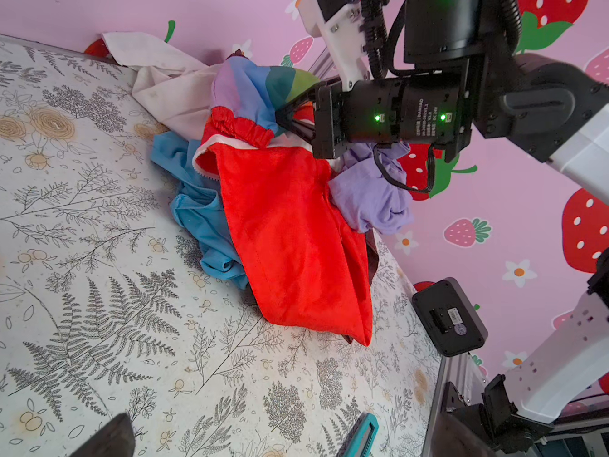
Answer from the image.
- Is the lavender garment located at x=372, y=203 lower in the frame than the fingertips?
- no
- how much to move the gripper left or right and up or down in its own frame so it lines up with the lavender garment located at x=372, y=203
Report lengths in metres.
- right by 0.109 metres, then down by 0.031 metres
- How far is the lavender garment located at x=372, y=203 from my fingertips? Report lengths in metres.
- about 0.322 metres
